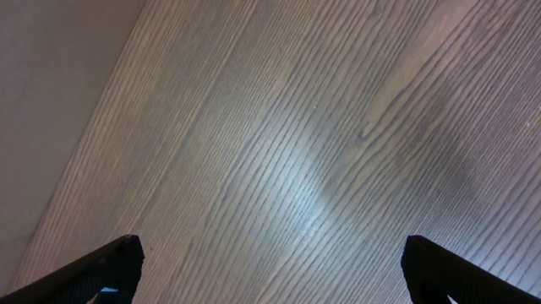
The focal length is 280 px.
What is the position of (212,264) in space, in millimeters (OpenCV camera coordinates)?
(-77, 158, 378)

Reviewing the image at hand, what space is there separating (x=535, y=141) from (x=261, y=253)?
33.0 centimetres

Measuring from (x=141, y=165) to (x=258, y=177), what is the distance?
18.5 cm

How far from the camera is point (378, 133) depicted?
12.76 inches

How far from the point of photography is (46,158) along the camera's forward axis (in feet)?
1.374

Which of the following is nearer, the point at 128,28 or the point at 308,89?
the point at 308,89

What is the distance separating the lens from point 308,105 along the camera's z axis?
34.7 cm

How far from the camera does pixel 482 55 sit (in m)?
0.297

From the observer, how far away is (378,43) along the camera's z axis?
0.325 meters

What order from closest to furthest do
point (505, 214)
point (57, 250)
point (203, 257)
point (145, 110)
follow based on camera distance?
point (505, 214) → point (203, 257) → point (145, 110) → point (57, 250)

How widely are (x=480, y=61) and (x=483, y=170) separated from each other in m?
0.119

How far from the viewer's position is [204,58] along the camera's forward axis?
0.386 metres

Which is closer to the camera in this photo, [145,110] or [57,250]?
[145,110]

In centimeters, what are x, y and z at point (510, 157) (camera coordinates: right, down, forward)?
(25.8, 0.7, 28.8)

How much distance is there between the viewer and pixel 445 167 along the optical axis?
305mm

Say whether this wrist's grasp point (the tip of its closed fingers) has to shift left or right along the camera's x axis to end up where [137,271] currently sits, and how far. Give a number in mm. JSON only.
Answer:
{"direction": "left", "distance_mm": 45}

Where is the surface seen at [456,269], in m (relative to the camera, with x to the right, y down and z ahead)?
(0.048, 0.030, 0.069)

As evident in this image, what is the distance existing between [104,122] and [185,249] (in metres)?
0.238

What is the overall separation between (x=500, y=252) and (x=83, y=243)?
56.8 centimetres

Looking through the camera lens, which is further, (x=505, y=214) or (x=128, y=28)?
(x=128, y=28)

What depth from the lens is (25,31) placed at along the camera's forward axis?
1.055ft

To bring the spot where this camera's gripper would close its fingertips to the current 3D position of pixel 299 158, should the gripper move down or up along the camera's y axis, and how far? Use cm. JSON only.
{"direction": "up", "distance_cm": 2.5}

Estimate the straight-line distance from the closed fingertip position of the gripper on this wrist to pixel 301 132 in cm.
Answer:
26.4

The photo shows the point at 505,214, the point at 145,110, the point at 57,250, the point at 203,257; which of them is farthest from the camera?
the point at 57,250

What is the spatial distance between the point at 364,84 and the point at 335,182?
124 mm

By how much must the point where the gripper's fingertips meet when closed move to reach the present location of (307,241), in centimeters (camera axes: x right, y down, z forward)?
(4.9, 7.9, 25.0)

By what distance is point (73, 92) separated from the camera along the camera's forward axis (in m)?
0.402
